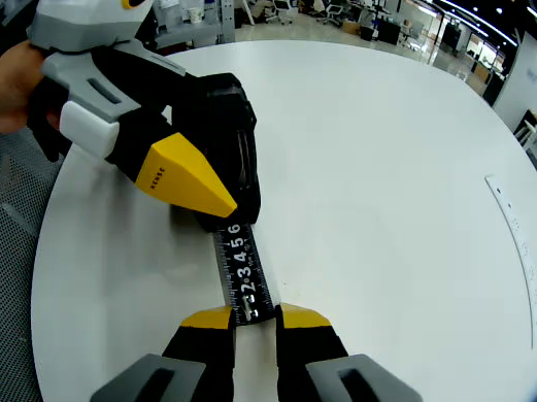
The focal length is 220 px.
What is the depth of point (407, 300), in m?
0.117
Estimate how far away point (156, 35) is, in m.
0.672
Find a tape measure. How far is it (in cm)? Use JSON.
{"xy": [238, 262], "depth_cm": 12.1}
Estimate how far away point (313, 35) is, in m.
2.581
